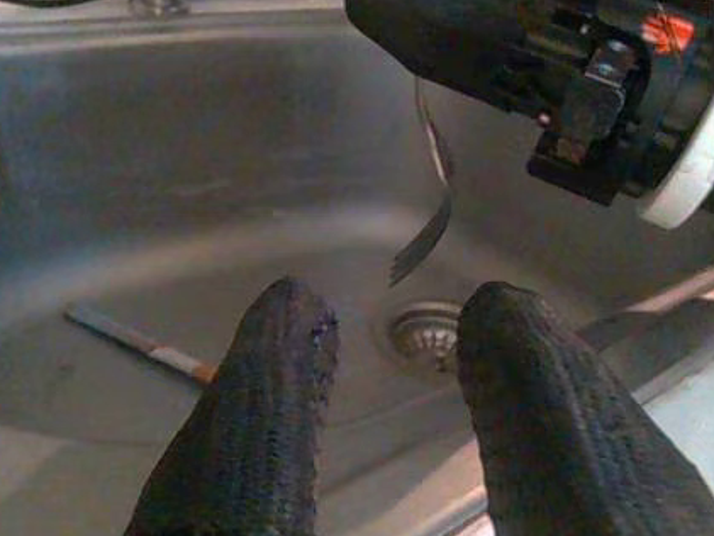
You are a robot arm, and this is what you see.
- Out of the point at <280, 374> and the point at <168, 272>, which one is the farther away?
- the point at <168, 272>
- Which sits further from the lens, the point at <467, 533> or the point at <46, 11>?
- the point at <46, 11>
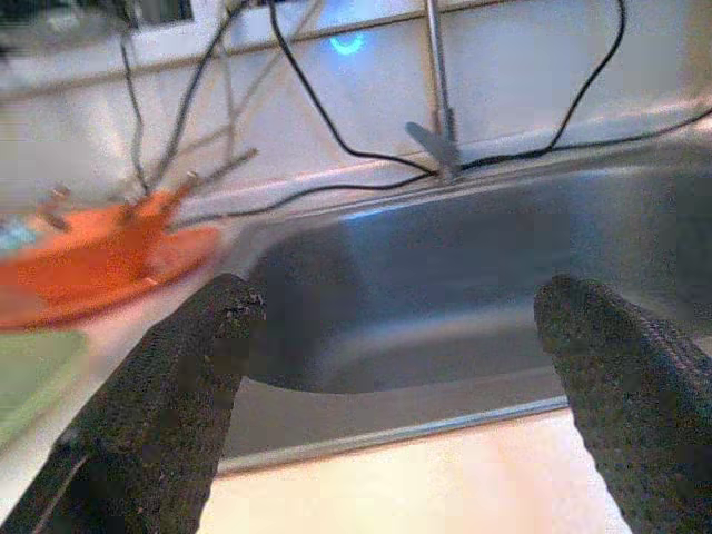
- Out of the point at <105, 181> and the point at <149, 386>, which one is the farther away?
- the point at <105, 181>
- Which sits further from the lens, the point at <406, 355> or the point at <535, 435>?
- the point at <406, 355>
